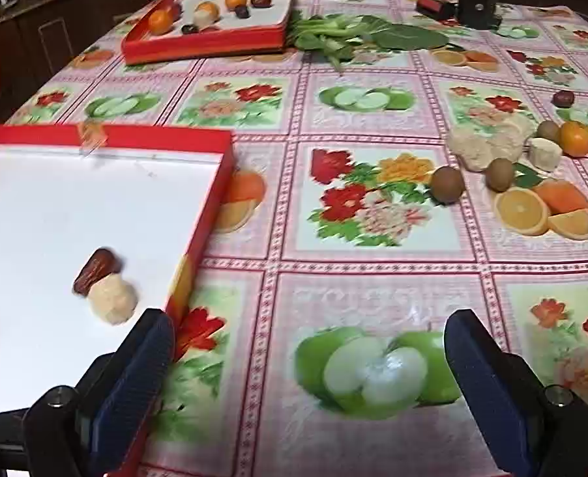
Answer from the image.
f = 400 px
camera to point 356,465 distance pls about 15.1 centimeters
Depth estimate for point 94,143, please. about 28.0 centimeters
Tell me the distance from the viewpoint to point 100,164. about 29.0 centimeters
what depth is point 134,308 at about 20.3 centimeters
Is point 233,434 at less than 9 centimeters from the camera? no
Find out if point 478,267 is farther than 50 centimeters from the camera no
